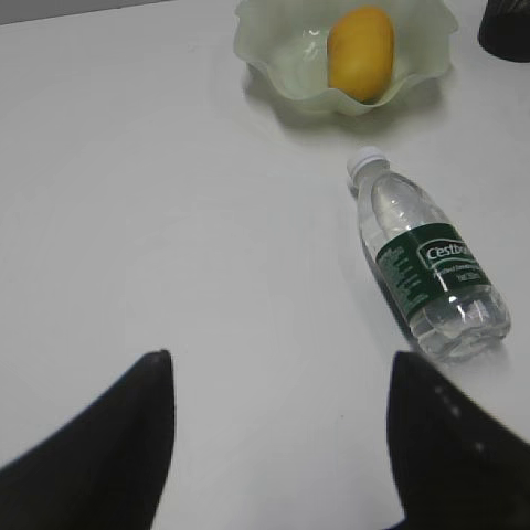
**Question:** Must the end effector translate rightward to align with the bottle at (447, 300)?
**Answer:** yes

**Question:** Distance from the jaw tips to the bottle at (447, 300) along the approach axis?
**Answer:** 20.4 cm

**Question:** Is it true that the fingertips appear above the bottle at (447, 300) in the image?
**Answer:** no

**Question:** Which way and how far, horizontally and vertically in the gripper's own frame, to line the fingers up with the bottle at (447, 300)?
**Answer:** right: 10.8 cm / down: 7.7 cm

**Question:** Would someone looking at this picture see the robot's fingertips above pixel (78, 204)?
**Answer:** no

